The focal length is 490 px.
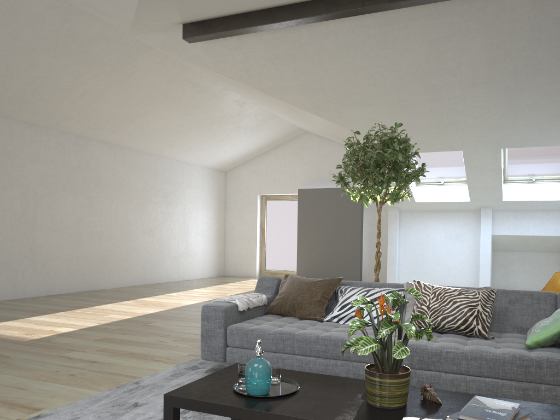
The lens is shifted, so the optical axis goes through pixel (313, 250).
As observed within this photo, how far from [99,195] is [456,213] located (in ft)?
22.8

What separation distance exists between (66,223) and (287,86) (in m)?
4.56

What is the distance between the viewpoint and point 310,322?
3.52 m

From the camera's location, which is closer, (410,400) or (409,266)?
(410,400)

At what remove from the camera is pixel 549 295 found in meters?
3.33

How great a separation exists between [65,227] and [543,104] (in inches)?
305

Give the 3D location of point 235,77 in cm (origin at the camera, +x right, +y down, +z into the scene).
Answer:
(-111, -247, 695)

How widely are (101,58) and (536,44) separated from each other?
5.62 m

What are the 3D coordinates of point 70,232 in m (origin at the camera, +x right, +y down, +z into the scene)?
(-4.24, -0.31, 8.45)

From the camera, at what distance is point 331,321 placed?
3524 millimetres

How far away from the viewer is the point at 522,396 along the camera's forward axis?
2.64 meters

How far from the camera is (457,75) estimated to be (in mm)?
6191

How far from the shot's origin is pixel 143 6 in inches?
169

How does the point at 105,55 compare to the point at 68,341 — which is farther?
the point at 105,55

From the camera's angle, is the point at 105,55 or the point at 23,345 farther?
the point at 105,55

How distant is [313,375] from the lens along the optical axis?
2443 mm

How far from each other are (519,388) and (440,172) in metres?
7.14

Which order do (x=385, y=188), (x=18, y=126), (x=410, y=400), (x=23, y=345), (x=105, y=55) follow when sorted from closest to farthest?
(x=410, y=400) < (x=385, y=188) < (x=23, y=345) < (x=105, y=55) < (x=18, y=126)

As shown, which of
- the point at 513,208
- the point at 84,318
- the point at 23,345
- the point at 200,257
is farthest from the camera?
the point at 200,257

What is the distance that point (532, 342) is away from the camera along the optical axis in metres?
2.76

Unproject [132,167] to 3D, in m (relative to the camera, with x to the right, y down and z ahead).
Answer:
(-3.66, -1.66, 9.78)

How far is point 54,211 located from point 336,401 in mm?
7661

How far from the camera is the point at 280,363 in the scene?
319 cm
